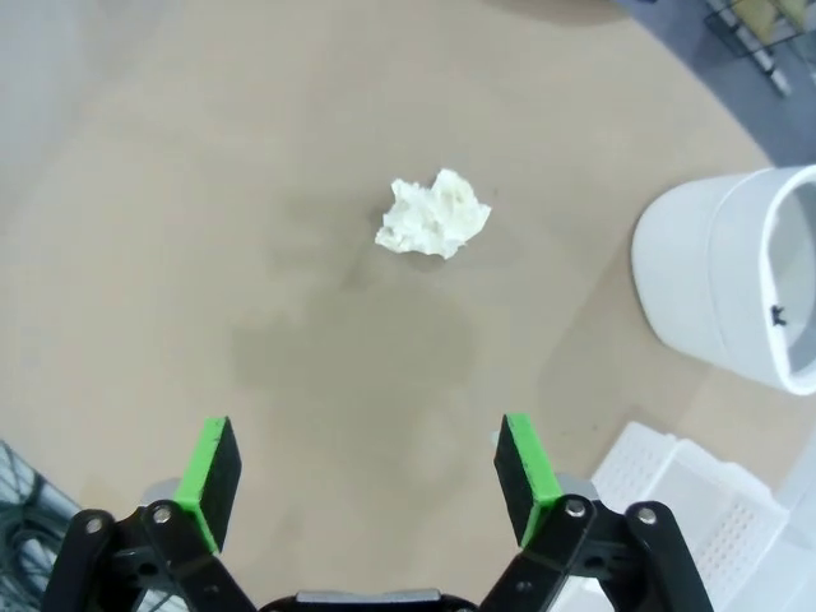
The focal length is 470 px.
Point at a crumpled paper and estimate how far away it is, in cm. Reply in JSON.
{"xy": [434, 214], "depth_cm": 28.0}
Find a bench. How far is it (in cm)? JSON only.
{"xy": [167, 167], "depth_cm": 27.6}
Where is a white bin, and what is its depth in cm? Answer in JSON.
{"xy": [715, 292], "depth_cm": 23.0}
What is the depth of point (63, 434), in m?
0.292
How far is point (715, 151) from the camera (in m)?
0.316
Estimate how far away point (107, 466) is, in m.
0.300
